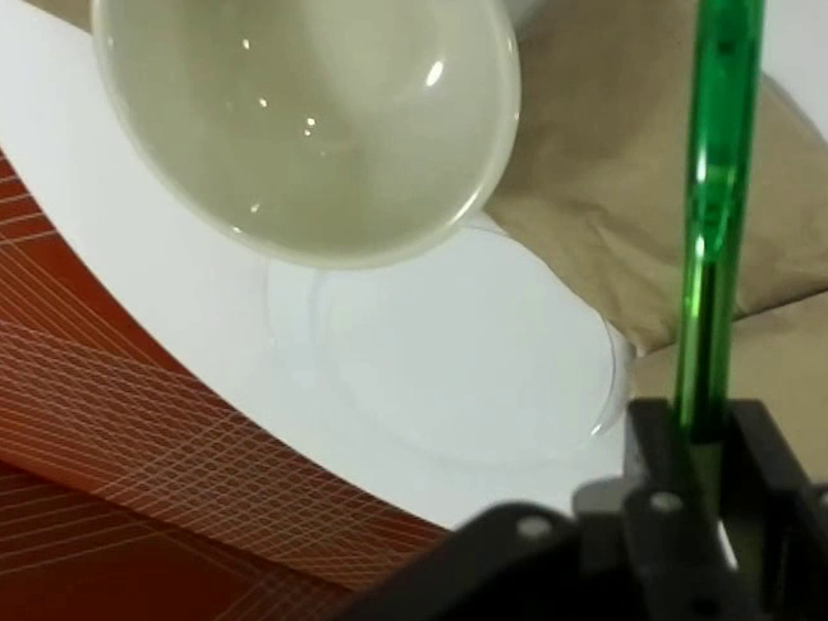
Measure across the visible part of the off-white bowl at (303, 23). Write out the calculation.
Physical size: about 12.8 cm
Edges: (105, 83), (518, 83)
Size in the image = 518 - 105 = 413 px
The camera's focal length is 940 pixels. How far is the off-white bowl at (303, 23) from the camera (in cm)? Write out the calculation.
Depth = focal length * physical size / size in the image = 940 * 12.8 / 413 = 29.1 cm
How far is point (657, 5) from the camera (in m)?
0.305
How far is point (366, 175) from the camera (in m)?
0.328
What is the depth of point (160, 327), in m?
0.432
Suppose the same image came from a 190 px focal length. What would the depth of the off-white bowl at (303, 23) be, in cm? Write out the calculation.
Depth = focal length * physical size / size in the image = 190 * 12.8 / 413 = 5.9 cm
